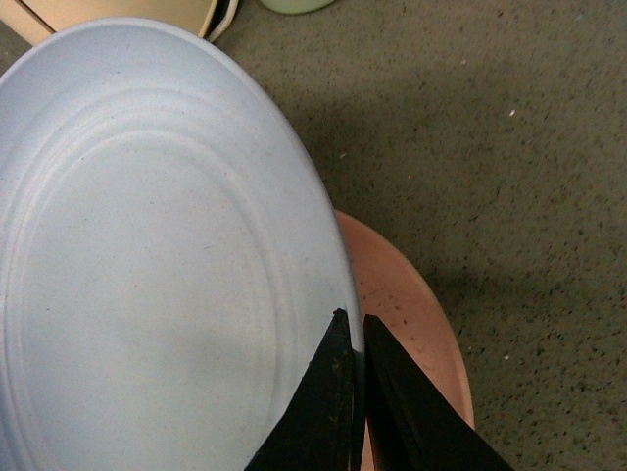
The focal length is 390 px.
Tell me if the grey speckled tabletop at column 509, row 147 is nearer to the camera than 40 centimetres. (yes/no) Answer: Yes.
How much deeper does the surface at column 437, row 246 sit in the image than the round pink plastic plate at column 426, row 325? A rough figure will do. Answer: It's 4 centimetres deeper.
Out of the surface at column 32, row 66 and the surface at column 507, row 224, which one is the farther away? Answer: The farther one is the surface at column 507, row 224.
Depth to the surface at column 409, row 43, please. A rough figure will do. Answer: The depth is 27 centimetres.
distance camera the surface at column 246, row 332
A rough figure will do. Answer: It's roughly 13 centimetres from the lens.
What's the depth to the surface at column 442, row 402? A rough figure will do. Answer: About 7 centimetres.
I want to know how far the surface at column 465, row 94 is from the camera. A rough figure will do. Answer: 24 centimetres, roughly.
